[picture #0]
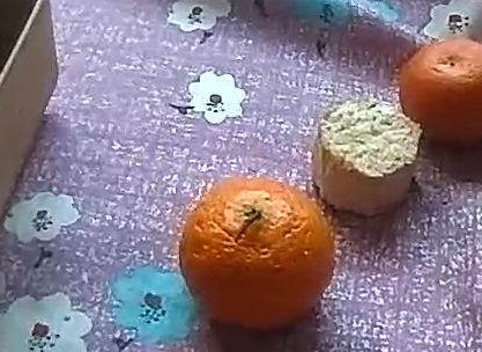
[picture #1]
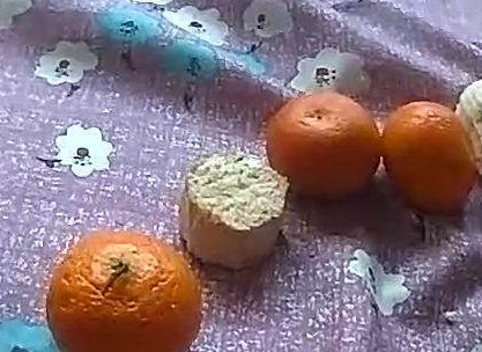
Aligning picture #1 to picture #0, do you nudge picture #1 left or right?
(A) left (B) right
B
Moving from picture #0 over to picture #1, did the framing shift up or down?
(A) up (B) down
A
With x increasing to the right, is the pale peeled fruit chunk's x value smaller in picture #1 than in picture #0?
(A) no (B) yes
B
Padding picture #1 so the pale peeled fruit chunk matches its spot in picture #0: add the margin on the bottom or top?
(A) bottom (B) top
A
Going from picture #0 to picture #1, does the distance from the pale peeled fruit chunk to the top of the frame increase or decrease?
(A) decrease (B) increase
B
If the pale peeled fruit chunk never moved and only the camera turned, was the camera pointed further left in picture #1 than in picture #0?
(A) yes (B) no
B
